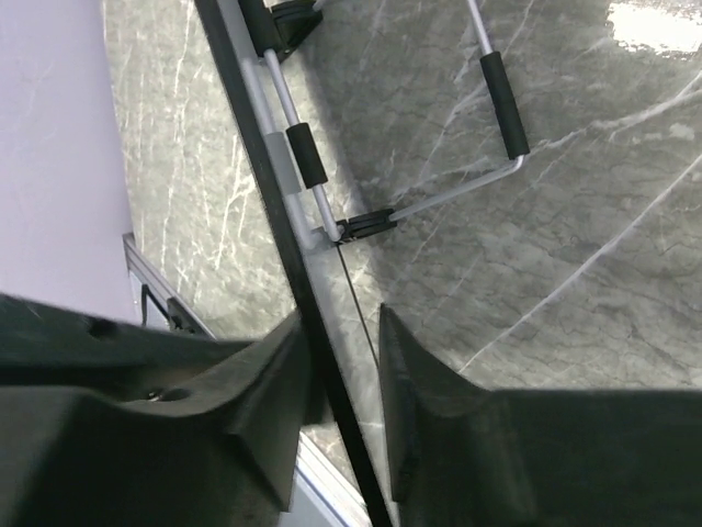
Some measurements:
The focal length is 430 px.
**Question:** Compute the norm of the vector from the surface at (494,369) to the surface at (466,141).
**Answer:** Around 139 mm

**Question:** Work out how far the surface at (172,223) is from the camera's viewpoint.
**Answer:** Around 600 mm

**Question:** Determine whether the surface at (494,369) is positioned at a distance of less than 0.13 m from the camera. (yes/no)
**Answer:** No

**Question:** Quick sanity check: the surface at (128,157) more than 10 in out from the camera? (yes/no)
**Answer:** Yes

